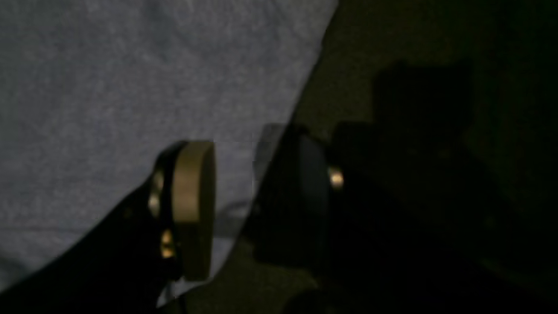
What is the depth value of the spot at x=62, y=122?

Looking through the camera, the spot at x=62, y=122 is about 0.202 meters away.

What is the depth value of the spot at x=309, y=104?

Looking through the camera, the spot at x=309, y=104 is about 0.183 meters away.

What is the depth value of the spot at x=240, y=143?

Looking through the camera, the spot at x=240, y=143 is about 0.188 meters away.

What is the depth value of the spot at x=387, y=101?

Looking through the camera, the spot at x=387, y=101 is about 0.179 meters away.

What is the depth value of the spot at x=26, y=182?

Looking through the camera, the spot at x=26, y=182 is about 0.205 meters away.

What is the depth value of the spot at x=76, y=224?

Looking through the camera, the spot at x=76, y=224 is about 0.200 meters away.

